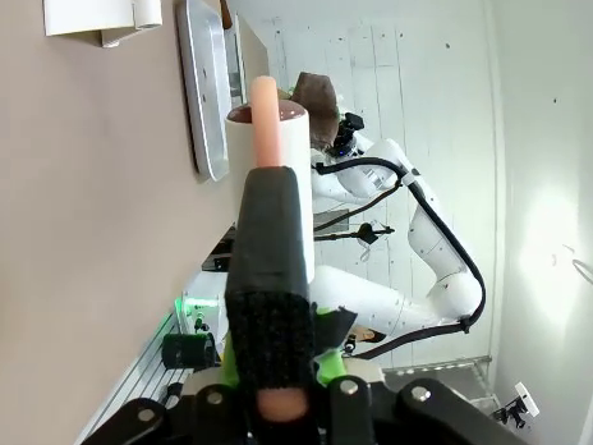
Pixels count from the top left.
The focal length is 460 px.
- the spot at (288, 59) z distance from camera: 4.2 metres
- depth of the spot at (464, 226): 4.3 metres
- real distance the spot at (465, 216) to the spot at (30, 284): 4.3 metres
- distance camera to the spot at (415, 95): 4.1 metres
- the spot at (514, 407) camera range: 0.7 metres
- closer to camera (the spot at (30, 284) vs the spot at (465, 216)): the spot at (30, 284)
